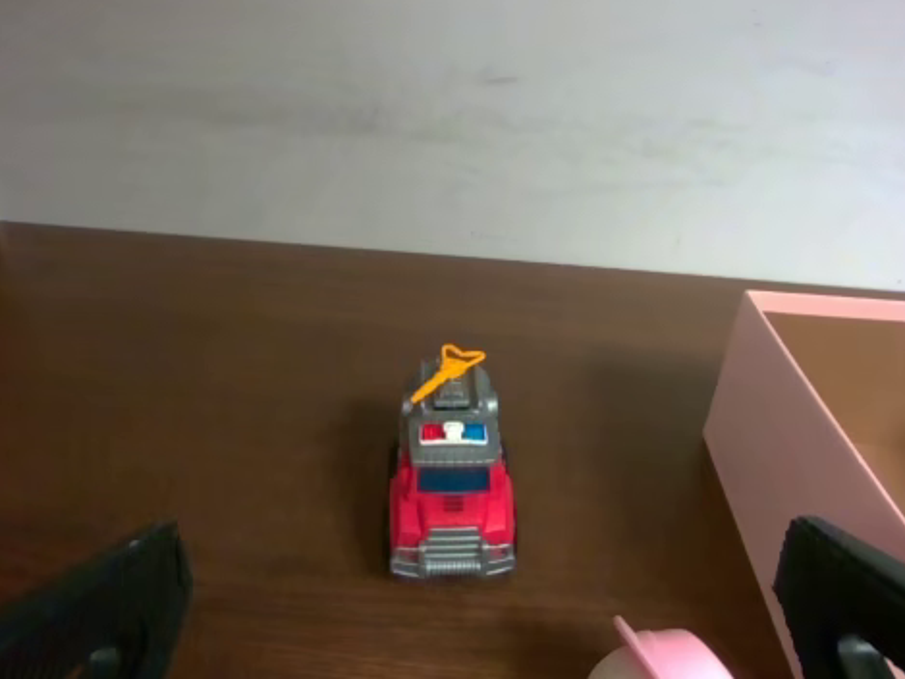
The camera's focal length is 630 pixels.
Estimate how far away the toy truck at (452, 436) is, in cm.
29.7
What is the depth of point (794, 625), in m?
0.092
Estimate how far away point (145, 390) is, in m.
0.412
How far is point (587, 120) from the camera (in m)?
0.566
